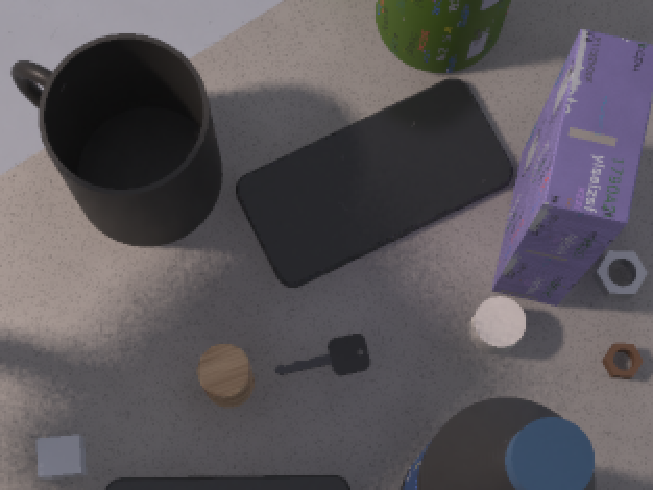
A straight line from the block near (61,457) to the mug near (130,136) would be 0.199 metres long.
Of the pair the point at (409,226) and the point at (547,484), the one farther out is the point at (409,226).
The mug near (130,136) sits 0.838 metres from the camera.
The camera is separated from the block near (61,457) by 0.775 metres.
